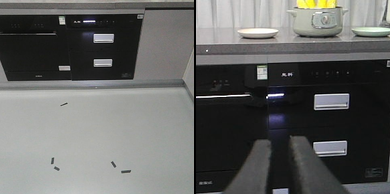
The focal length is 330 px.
### How much distance separates the camera from the grey-green pot at (317, 21)?
1.6 m.

### How much distance separates the camera from the spot at pixel (375, 96)?
1.6 m.

### How much distance separates the camera from the spot at pixel (378, 189)?
1.8 m.

### How much distance separates the camera from the spot at pixel (334, 138)?
1.6 m.

